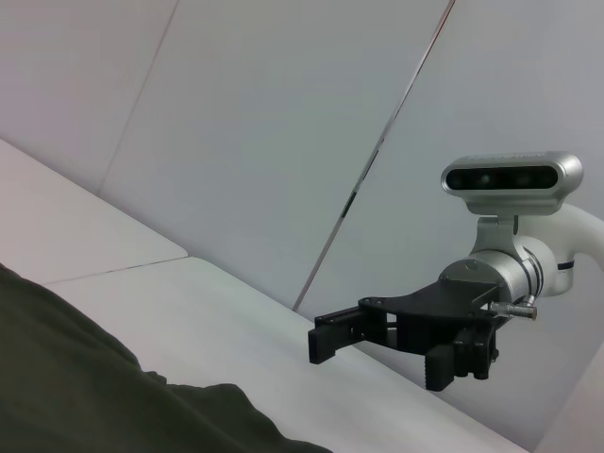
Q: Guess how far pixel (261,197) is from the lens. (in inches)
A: It's about 31.7 inches away.
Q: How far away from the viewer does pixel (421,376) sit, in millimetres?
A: 767 millimetres from the camera.
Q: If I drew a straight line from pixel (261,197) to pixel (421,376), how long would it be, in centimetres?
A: 32.4 centimetres
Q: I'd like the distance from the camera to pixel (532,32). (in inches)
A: Estimated at 27.5 inches.
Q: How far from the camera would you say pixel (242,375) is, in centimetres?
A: The camera is 56.2 centimetres from pixel (242,375).
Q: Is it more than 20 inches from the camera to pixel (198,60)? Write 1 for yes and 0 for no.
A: 1
